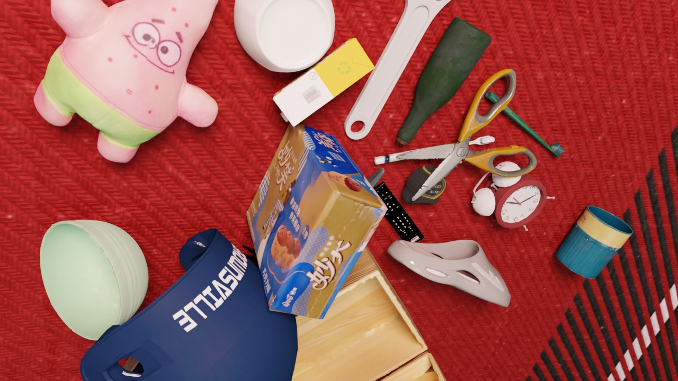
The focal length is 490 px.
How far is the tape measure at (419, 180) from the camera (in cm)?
72.6
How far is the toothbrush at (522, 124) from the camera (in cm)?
73.2
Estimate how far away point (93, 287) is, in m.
0.57
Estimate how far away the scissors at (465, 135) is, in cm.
69.3
